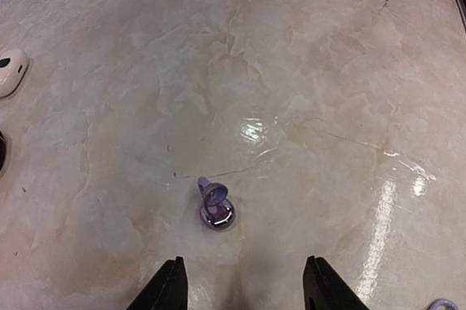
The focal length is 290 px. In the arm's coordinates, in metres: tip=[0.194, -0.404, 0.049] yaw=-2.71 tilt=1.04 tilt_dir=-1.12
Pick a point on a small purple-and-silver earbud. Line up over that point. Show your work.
Small purple-and-silver earbud: at (216, 206)
Spot straight below the gripper: (248, 279)
Error right in the picture ~ -0.016 m
Error up in the picture ~ 0.038 m
Picture right, in the arm's axes = (cos(yaw), sin(yaw)) = (cos(-2.71), sin(-2.71)) = (-0.908, -0.418)
Picture up, in the arm's axes = (-sin(yaw), cos(yaw)) = (0.418, -0.908)
Move = error right * picture right + error up * picture up = -0.016 * (-0.908, -0.418) + 0.038 * (0.418, -0.908) = (0.030, -0.028) m
New position = tip + move = (0.194, -0.404) + (0.030, -0.028) = (0.224, -0.432) m
Length of the move = sqrt(0.030**2 + (-0.028)**2) = 0.041 m
Lined up already (within 0.02 m)? 0.041 >= 0.02, so no
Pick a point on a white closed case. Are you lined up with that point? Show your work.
White closed case: at (6, 72)
Spot straight below the gripper: (248, 279)
Error right in the picture ~ -0.210 m
Error up in the picture ~ 0.145 m
Picture right, in the arm's axes = (cos(yaw), sin(yaw)) = (cos(-2.71), sin(-2.71)) = (-0.908, -0.418)
Picture up, in the arm's axes = (-sin(yaw), cos(yaw)) = (0.418, -0.908)
Move = error right * picture right + error up * picture up = -0.210 * (-0.908, -0.418) + 0.145 * (0.418, -0.908) = (0.251, -0.044) m
New position = tip + move = (0.194, -0.404) + (0.251, -0.044) = (0.445, -0.448) m
Length of the move = sqrt(0.251**2 + (-0.044)**2) = 0.255 m
Lined up (within 0.02 m)? 0.255 >= 0.02, so no
